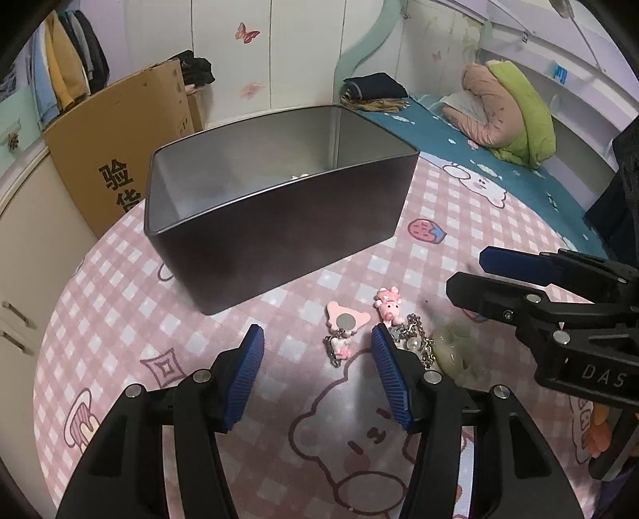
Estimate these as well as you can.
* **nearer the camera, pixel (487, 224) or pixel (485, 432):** pixel (485, 432)
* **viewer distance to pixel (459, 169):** 0.244 m
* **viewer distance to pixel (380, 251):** 0.164 m
